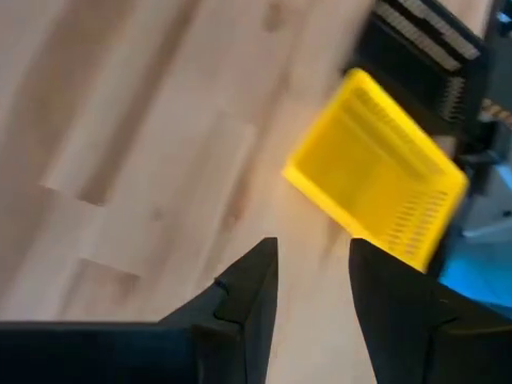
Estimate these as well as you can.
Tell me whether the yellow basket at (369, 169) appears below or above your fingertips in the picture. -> In the picture, the yellow basket at (369, 169) is above the fingertips.
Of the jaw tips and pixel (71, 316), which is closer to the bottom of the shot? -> Pixel (71, 316) is closer to the bottom edge than the jaw tips.
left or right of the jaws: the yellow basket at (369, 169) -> I'm going with right.
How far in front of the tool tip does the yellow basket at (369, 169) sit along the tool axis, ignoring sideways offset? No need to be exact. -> Around 26 cm forward.
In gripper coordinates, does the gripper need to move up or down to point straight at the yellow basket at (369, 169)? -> Shift down.
